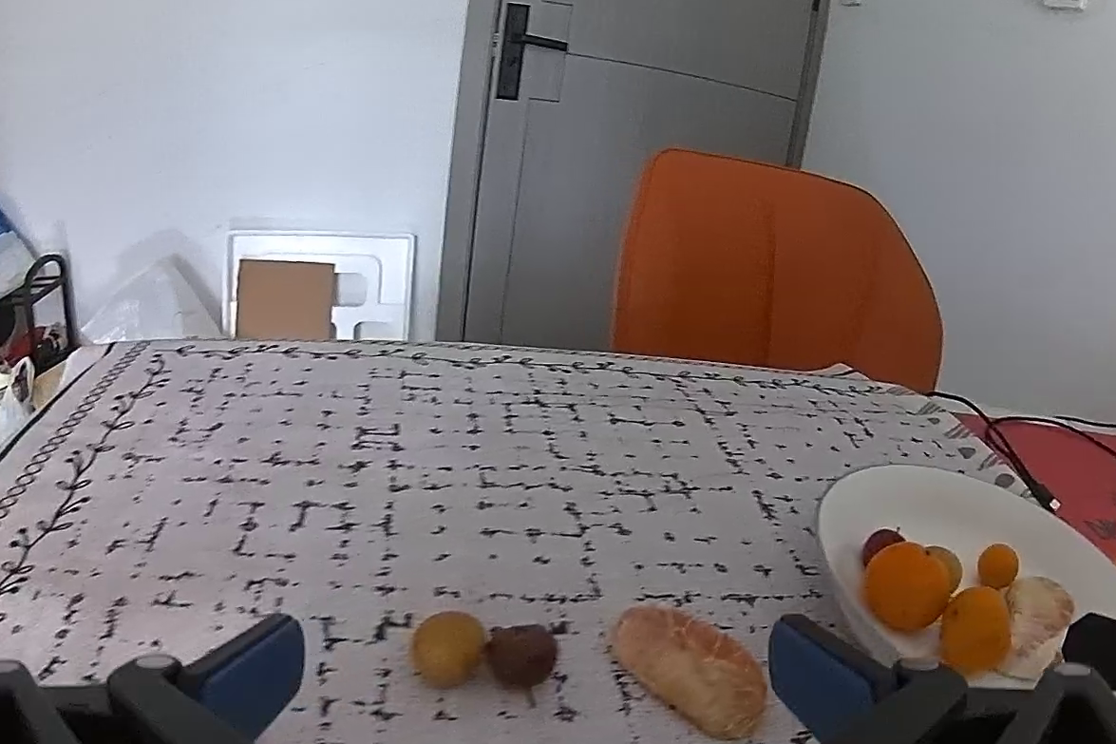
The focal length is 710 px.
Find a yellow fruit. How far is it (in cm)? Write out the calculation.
Pixel: (449, 639)
Edge pixels: (449, 612), (449, 687)
Span in pixels = 687 - 612 = 75 px
Real span ≈ 2.7 cm
Depth = focal length · real span / span in pixels = 710 · 2.7 / 75 = 25.6 cm
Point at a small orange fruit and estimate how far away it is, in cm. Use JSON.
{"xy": [908, 591], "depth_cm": 27.9}
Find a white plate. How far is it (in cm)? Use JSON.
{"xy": [961, 514], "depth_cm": 35.2}
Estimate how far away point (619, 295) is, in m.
0.701
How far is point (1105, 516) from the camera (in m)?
0.443
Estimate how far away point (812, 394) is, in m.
0.535
